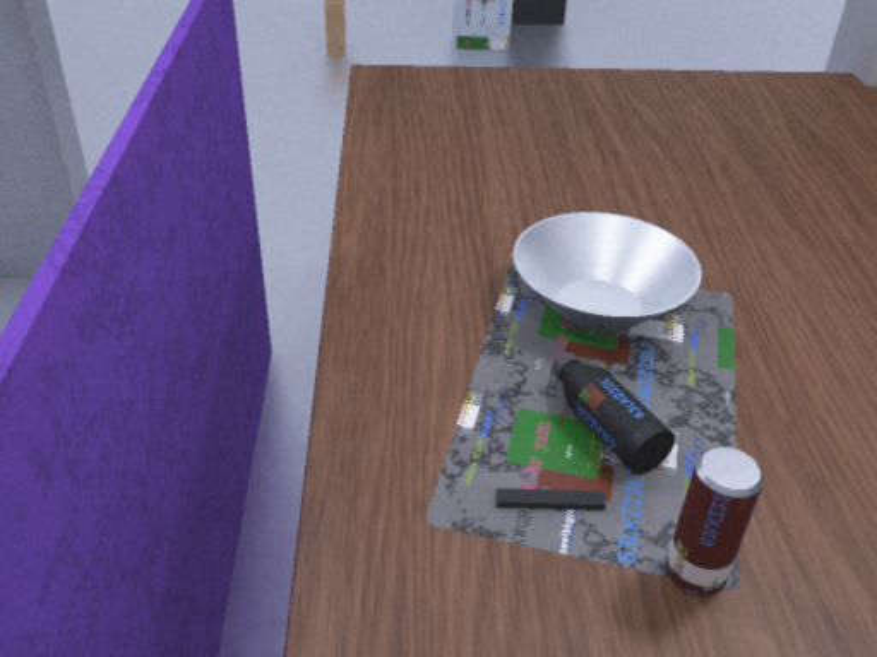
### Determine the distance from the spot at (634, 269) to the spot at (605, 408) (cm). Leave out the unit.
29.6

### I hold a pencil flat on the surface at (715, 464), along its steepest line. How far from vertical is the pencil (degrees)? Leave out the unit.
90

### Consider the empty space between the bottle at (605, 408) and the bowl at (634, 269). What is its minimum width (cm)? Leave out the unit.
4.9

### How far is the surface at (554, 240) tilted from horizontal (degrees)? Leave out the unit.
50

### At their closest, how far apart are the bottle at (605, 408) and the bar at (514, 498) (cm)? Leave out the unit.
3.5

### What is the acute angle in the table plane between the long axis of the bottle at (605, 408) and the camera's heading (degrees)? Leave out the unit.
31

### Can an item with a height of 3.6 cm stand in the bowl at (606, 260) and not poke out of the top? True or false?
True.

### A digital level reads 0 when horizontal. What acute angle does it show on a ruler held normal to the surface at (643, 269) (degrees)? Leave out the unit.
41

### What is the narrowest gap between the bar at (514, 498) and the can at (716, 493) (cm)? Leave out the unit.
7.1

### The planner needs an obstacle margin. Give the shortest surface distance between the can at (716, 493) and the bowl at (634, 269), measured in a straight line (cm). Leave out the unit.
25.7

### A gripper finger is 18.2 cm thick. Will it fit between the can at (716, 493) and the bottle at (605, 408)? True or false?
False.

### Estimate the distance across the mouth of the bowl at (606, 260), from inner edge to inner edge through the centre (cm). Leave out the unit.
21.3

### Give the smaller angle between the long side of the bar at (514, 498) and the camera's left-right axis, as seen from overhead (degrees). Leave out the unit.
1

